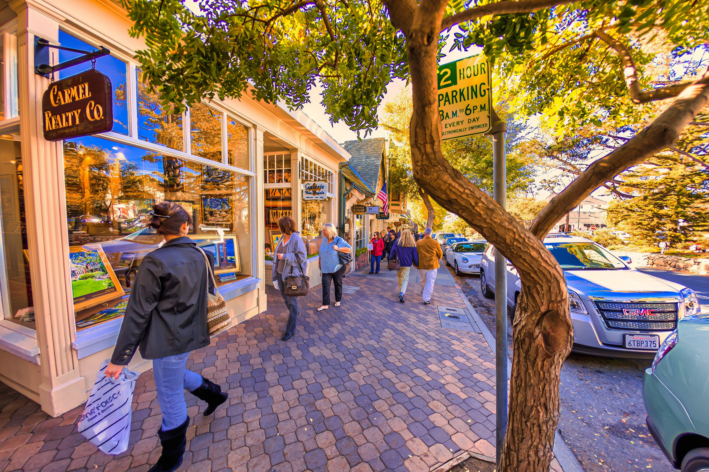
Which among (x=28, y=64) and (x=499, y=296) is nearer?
(x=499, y=296)

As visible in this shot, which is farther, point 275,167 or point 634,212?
point 634,212

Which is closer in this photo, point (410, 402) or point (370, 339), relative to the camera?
point (410, 402)

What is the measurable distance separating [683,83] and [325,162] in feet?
26.7

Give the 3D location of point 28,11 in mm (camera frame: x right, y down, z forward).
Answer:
(-3054, -2110, 2439)

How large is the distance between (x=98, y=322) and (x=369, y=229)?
13.8 metres

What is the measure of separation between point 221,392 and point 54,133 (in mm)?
2974

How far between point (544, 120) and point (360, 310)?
4685mm

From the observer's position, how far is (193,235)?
15.7 ft

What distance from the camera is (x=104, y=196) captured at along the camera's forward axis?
3.66 meters

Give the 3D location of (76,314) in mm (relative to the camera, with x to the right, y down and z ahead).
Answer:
(-3212, 915, 3012)

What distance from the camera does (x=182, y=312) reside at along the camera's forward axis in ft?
6.95

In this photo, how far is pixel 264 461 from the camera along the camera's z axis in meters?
2.16

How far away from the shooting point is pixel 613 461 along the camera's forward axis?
7.42 ft

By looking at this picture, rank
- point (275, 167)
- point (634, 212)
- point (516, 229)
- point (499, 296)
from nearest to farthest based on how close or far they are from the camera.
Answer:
point (516, 229) → point (499, 296) → point (275, 167) → point (634, 212)

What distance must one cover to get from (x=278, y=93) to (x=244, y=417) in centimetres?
347

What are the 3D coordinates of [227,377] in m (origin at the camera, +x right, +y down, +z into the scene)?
(-1.59, 1.77, 3.25)

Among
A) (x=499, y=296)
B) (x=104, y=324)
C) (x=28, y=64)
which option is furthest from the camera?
(x=104, y=324)

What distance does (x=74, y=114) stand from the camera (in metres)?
2.35

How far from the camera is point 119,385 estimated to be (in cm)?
188

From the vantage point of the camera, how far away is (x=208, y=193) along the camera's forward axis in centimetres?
510

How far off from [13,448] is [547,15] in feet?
18.7

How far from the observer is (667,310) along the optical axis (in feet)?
11.2
